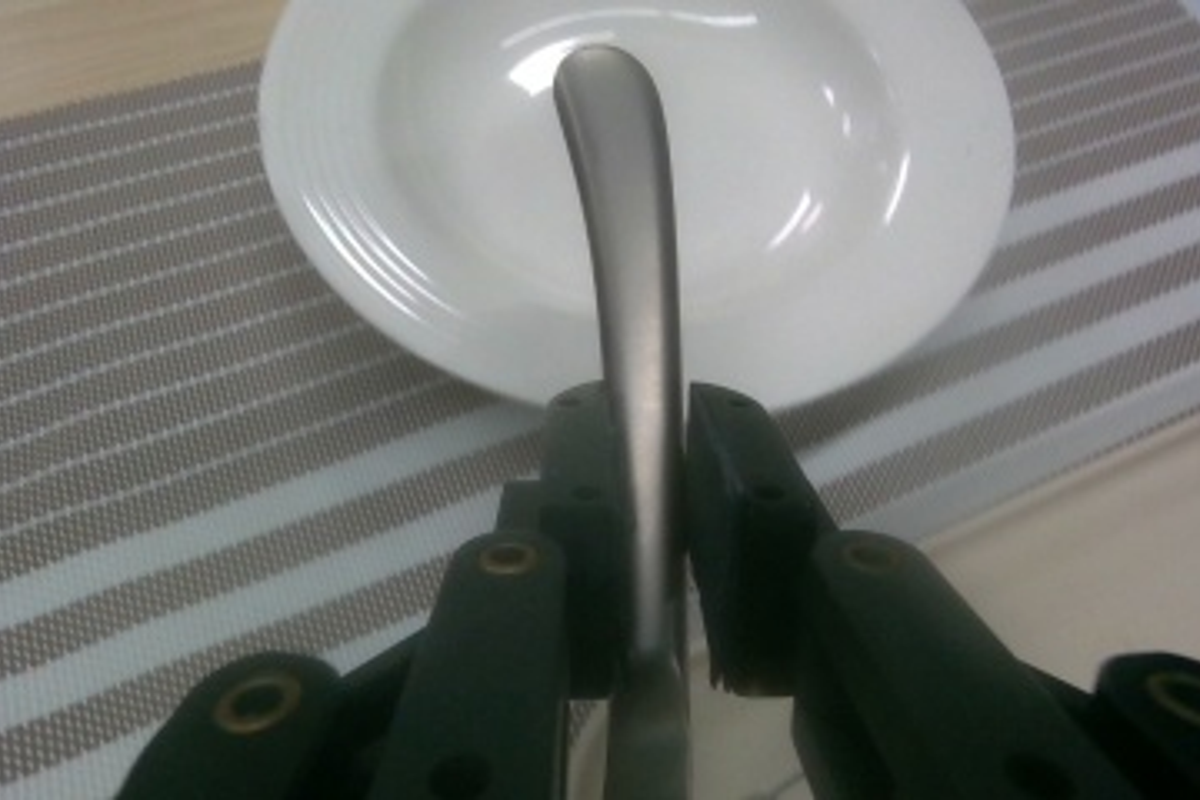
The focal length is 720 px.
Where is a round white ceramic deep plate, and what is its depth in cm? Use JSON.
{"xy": [838, 111], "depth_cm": 22.4}
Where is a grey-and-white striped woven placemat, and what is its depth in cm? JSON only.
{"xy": [218, 475], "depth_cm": 18.3}
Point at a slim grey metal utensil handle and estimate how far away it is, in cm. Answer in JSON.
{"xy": [608, 95], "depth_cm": 11.2}
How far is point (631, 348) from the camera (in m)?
0.094
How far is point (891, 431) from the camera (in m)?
0.197
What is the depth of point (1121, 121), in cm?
24.8
